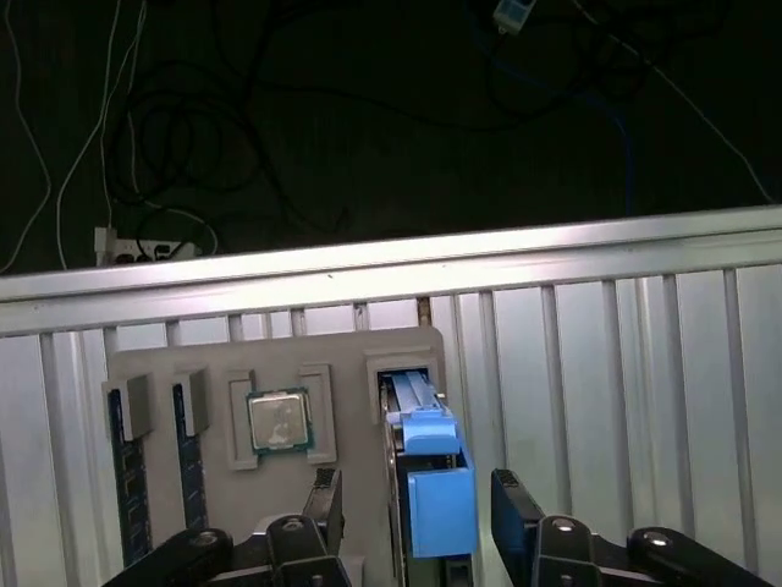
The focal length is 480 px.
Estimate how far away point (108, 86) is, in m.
1.12
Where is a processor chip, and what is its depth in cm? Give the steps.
Position in the image: (277, 412)
Opposite edges: (276, 392), (282, 449)
Apparent size = sqrt((282 - 276)**2 + (449 - 392)**2) = 57 px
Actual size ~ 3.5 cm
Depth = focal length * actual size / apparent size = 480 * 3.5 / 57 = 29.5 cm
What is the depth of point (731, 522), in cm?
31.3
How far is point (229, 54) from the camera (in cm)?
111.5
